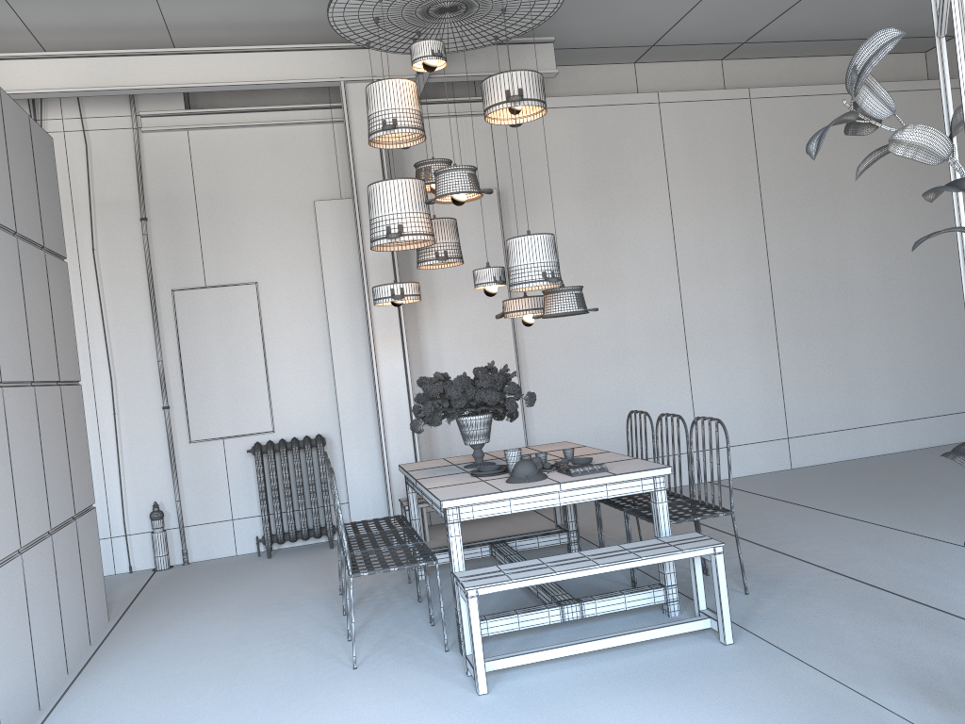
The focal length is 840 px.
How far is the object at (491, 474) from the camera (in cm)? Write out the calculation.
Endpoints: (470, 474), (508, 471)
True span ~ 22.2 cm
Span in pixels = sqrt((508 - 470)**2 + (474 - 471)**2) = 38 px
Depth = focal length * true span / span in pixels = 840 * 22.2 / 38 = 490.7 cm
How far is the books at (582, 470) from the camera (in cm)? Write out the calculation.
Endpoints: (557, 471), (605, 464)
True span ~ 26.6 cm
Span in pixels = sqrt((605 - 557)**2 + (471 - 464)**2) = 49 px
Depth = focal length * true span / span in pixels = 840 * 26.6 / 49 = 456.0 cm
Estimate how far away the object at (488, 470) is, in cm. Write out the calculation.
Endpoints: (470, 471), (507, 468)
True span ~ 21.8 cm
Span in pixels = sqrt((507 - 470)**2 + (471 - 468)**2) = 37 px
Depth = focal length * true span / span in pixels = 840 * 21.8 / 37 = 494.9 cm
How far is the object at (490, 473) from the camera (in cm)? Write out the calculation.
Endpoints: (469, 473), (507, 467)
True span ~ 22.3 cm
Span in pixels = sqrt((507 - 469)**2 + (473 - 467)**2) = 38 px
Depth = focal length * true span / span in pixels = 840 * 22.3 / 38 = 492.9 cm
